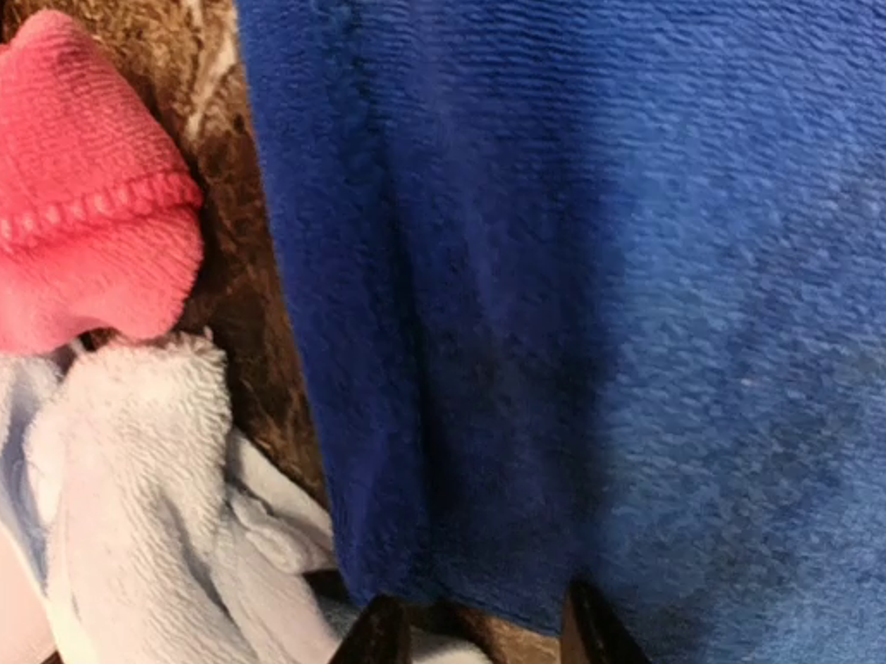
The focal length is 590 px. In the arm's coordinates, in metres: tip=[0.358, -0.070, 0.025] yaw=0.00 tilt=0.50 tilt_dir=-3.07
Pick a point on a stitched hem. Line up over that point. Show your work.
Stitched hem: pixel (129, 200)
Spot straight below the gripper: (513, 575)
Offset right in the picture ~ -0.055 m
Offset up in the picture ~ 0.070 m
Picture right, in the arm's axes = (cos(yaw), sin(yaw)) = (cos(0.00), sin(0.00)) = (1.000, 0.000)
Picture up, in the arm's axes = (-sin(yaw), cos(yaw)) = (0.000, 1.000)
Move = offset right * picture right + offset up * picture up = -0.055 * (1.000, 0.000) + 0.070 * (0.000, 1.000) = (-0.055, 0.070) m
Target = tip + move = (0.358, -0.070) + (-0.055, 0.070) = (0.303, 0.000) m
Length of the move = sqrt((-0.055)**2 + 0.070**2) = 0.089 m
Already lined up (within 0.02 m)? 0.089 >= 0.02, so no
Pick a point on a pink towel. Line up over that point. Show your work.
Pink towel: pixel (67, 198)
Spot straight below the gripper: (513, 575)
Offset right in the picture ~ -0.057 m
Offset up in the picture ~ 0.073 m
Picture right, in the arm's axes = (cos(yaw), sin(yaw)) = (cos(0.00), sin(0.00)) = (1.000, 0.000)
Picture up, in the arm's axes = (-sin(yaw), cos(yaw)) = (0.000, 1.000)
Move = offset right * picture right + offset up * picture up = -0.057 * (1.000, 0.000) + 0.073 * (0.000, 1.000) = (-0.057, 0.073) m
Target = tip + move = (0.358, -0.070) + (-0.057, 0.073) = (0.301, 0.003) m
Length of the move = sqrt((-0.057)**2 + 0.073**2) = 0.093 m
Already lined up (within 0.02 m)? 0.093 >= 0.02, so no
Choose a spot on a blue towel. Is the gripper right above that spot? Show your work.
Blue towel: pixel (652, 178)
Spot straight below the gripper: (513, 575)
Offset right in the picture ~ 0.016 m
Offset up in the picture ~ 0.074 m
Picture right, in the arm's axes = (cos(yaw), sin(yaw)) = (cos(0.00), sin(0.00)) = (1.000, 0.000)
Picture up, in the arm's axes = (-sin(yaw), cos(yaw)) = (0.000, 1.000)
Move = offset right * picture right + offset up * picture up = 0.016 * (1.000, 0.000) + 0.074 * (0.000, 1.000) = (0.016, 0.074) m
Target = tip + move = (0.358, -0.070) + (0.016, 0.074) = (0.374, 0.004) m
Length of the move = sqrt(0.016**2 + 0.074**2) = 0.076 m
Lined up (within 0.02 m)? 0.076 >= 0.02, so no
